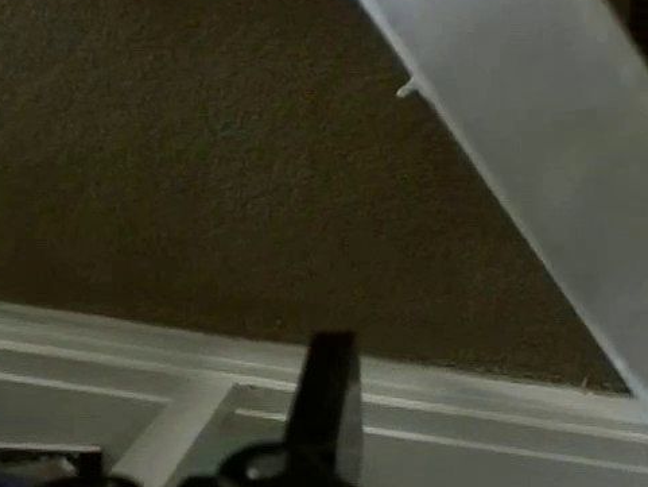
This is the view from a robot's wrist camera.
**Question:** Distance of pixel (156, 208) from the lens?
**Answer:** About 113.3 cm.

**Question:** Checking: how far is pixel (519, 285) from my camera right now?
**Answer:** Approximately 110.4 cm.

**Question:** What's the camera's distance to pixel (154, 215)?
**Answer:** It's 113.5 cm away.

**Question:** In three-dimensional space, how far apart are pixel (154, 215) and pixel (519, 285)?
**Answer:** roughly 41.7 cm

